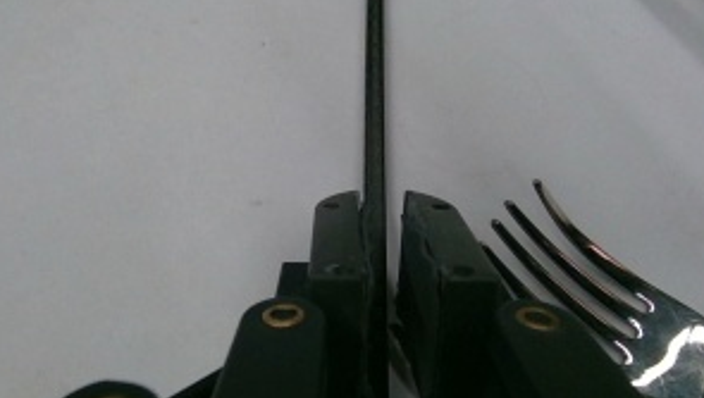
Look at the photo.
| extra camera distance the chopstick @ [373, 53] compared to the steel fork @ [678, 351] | 3.1 centimeters |
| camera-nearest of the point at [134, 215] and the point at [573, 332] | the point at [573, 332] |
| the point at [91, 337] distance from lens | 11.4 centimeters |
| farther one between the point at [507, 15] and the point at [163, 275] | the point at [507, 15] |
